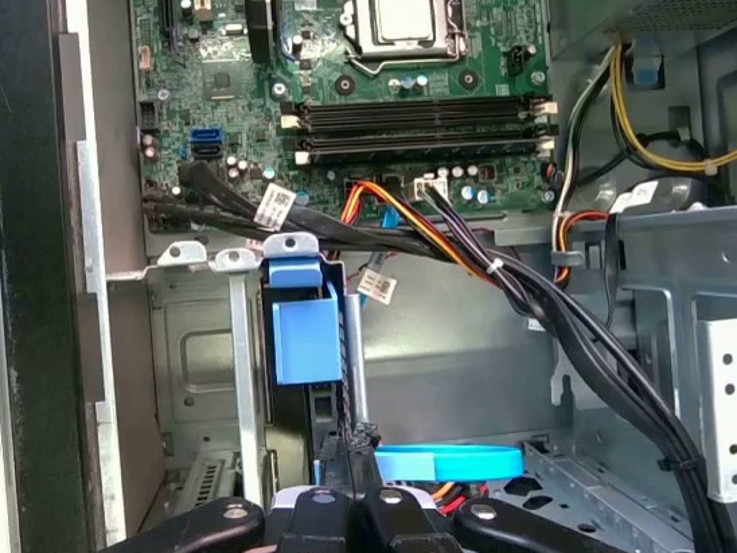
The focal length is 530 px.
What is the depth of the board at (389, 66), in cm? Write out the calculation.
Real size: about 24.4 cm
Opposite edges: (137, 71), (546, 64)
Size in the image = sqrt((546 - 137)^2 + (71 - 64)^2) = 409 px
Distance = focal length * real size / size in the image = 530 * 24.4 / 409 = 31.6 cm
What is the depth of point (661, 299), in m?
0.306
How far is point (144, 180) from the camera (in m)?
0.299
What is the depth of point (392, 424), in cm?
33.0
